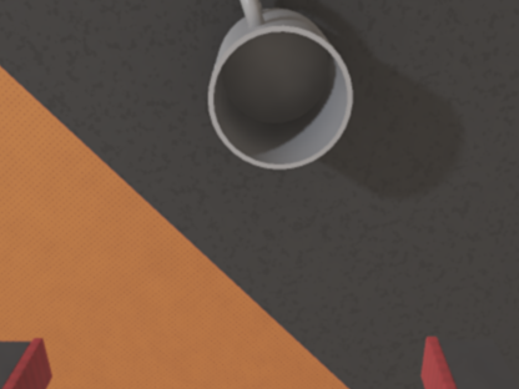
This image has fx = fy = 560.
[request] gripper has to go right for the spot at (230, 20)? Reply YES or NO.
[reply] NO
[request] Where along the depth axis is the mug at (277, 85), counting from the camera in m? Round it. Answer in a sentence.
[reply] The z-distance from the camera to the mug at (277, 85) is 0.42 meters.
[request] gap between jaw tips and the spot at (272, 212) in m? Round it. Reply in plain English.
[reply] Straight-line range from the fingertips to the spot at (272, 212): 0.36 meters.
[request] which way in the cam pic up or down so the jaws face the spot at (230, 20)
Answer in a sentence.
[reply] To point straight at the spot at (230, 20), the robot's hand shifts in its camera picture up.
